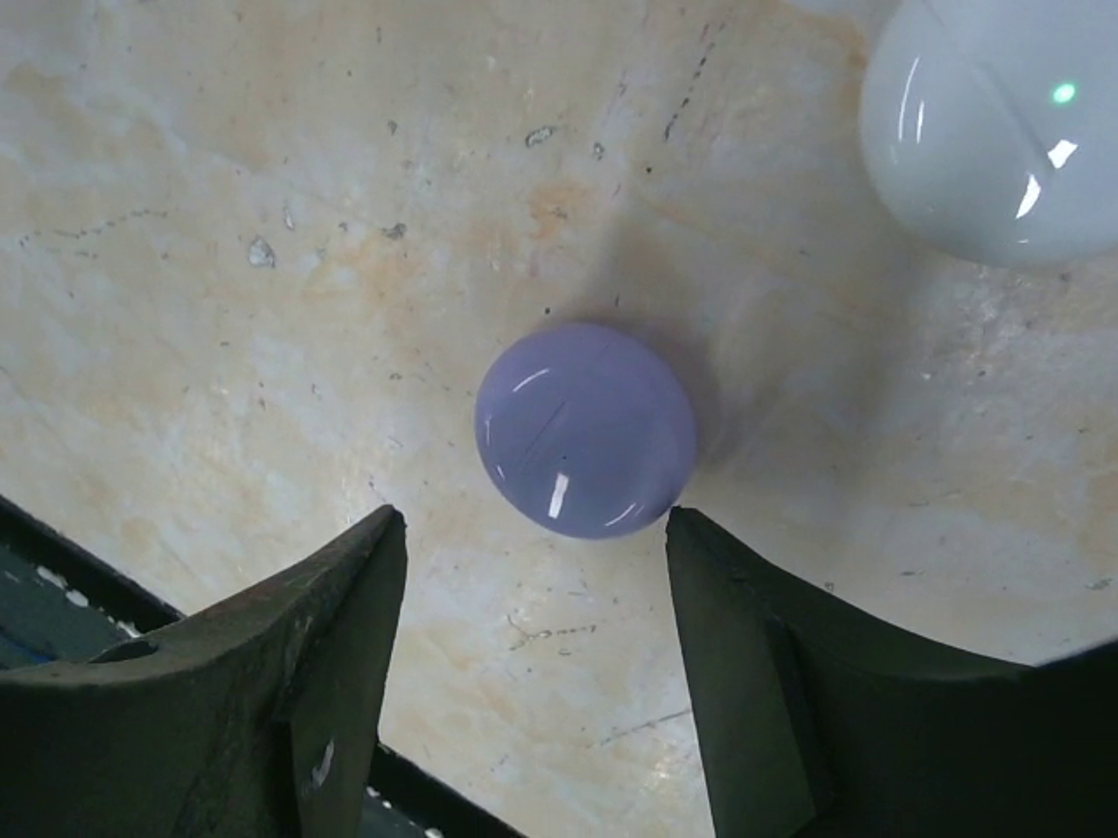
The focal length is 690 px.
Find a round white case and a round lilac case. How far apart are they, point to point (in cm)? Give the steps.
Round white case: pixel (996, 131), depth ≈ 9.3 cm
Round lilac case: pixel (586, 430), depth ≈ 14.1 cm
Gap across the image ≈ 6.9 cm
Depth gap = 14.1 - 9.3 = 4.8 cm
Distance = √(gap across the image² + depth gap²) = √(6.9² + 4.8²) = 8.4 cm
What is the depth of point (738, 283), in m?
0.136
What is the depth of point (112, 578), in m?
0.282
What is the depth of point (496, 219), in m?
0.150
